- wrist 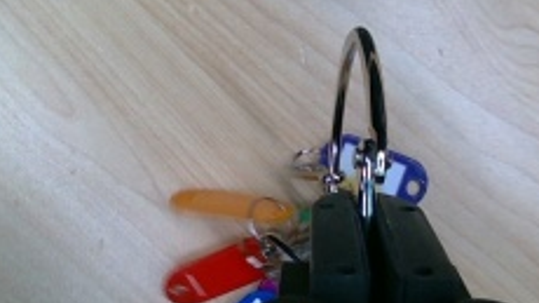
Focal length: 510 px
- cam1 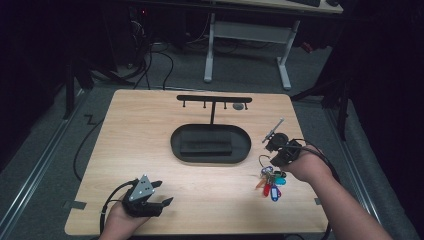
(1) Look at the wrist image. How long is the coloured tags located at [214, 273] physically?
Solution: I'd say 4.2 cm.
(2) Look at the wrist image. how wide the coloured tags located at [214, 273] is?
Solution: I'd say 1.7 cm.
